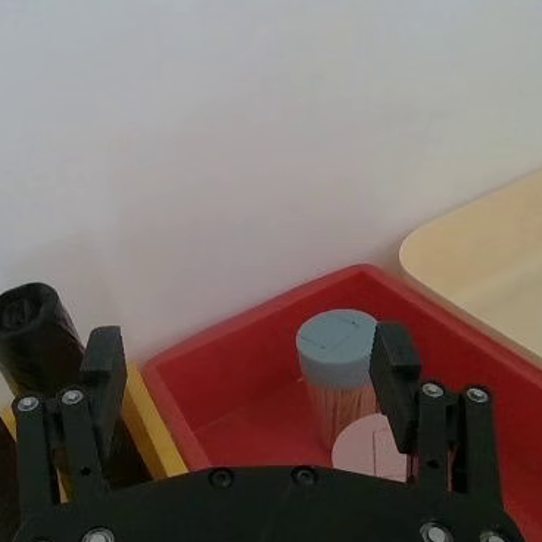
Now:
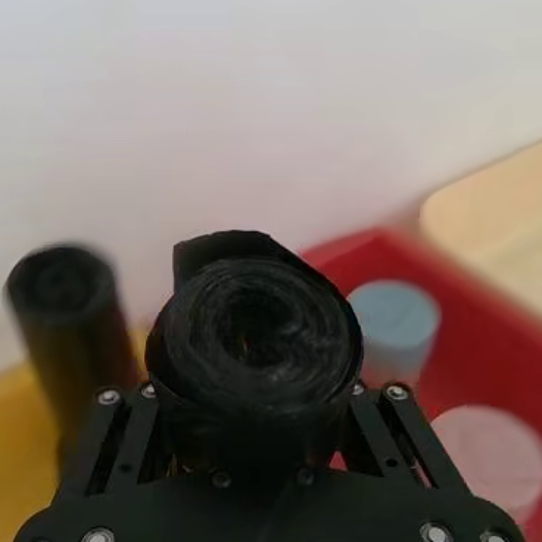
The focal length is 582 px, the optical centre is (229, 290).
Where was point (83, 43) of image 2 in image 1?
[45, 135]
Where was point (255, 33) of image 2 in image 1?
[192, 109]
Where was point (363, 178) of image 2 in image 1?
[334, 220]
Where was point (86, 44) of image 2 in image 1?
[47, 136]
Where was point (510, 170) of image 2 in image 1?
[507, 199]
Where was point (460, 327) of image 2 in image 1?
[430, 348]
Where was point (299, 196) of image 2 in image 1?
[268, 239]
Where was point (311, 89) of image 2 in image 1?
[257, 147]
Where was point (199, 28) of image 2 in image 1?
[140, 112]
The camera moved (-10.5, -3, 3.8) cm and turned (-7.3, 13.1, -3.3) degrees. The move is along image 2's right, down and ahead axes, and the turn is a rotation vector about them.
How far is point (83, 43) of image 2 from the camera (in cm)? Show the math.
Same point in image 1: (45, 135)
Lens distortion: small
Corrected for the turn = (45, 135) rotated by (7.3, -13.1, 3.3) degrees = (-116, 13)
Shift in x = -116 − 83 = -199 px
Pixels from centre = -116 − 229 = -345 px
Depth = (focal length × move right − pixels from centre × move ahead) ÷ shift = (582 × (-10.5) − (-345) × 3.8) ÷ (-199) = (-6111 − (-1311)) ÷ (-199) = -4800 ÷ (-199) = 24.1 cm
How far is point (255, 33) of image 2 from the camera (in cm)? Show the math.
Same point in image 1: (192, 109)
Lens distortion: small
Corrected for the turn = (192, 109) rotated by (7.3, -13.1, 3.3) degrees = (62, 8)
Shift in x = 62 − 255 = -193 px
Pixels from centre = 62 − 229 = -167 px
Depth = (focal length × move right − pixels from centre × move ahead) ÷ shift = (582 × (-10.5) − (-167) × 3.8) ÷ (-193) = (-6111 − (-634.6)) ÷ (-193) = -5476.4 ÷ (-193) = 28.4 cm
